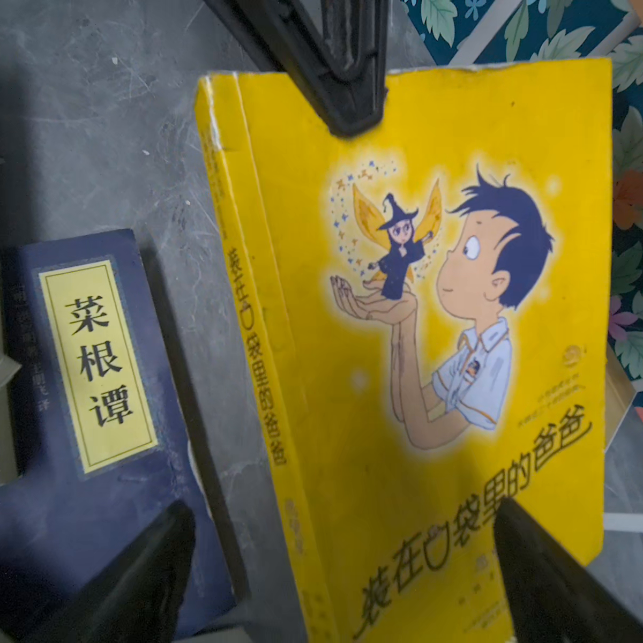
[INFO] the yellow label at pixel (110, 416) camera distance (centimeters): 17
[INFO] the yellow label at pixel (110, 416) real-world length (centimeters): 9
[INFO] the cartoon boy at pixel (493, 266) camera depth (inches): 5
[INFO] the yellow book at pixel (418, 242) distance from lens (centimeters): 12
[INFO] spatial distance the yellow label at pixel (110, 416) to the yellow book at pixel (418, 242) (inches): 6
